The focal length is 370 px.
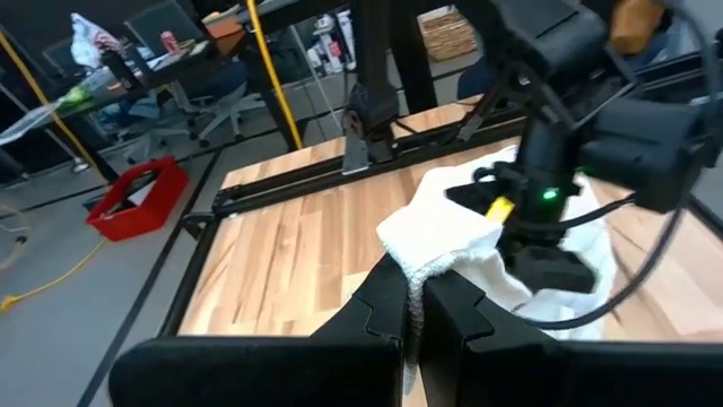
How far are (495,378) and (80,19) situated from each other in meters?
3.71

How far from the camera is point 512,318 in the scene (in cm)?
6.5

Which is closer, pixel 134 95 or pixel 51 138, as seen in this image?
pixel 134 95

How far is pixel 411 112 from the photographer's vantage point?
41.00 inches

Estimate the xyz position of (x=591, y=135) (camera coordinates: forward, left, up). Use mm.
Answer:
(281, -176, 56)

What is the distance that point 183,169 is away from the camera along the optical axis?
290.2 cm

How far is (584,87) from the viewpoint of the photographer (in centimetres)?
28.0

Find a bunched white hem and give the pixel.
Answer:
(435, 244)

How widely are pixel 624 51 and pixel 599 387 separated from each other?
119.9 cm

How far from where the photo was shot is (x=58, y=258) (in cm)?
250.8

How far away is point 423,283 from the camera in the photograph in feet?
0.28

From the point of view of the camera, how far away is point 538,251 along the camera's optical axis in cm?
28.8

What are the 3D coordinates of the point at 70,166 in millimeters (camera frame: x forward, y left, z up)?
(3840, 3125, 435)

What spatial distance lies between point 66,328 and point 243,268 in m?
1.95

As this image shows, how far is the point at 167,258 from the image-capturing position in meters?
2.09

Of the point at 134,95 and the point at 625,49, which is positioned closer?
the point at 625,49

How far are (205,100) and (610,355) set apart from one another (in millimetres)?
3329
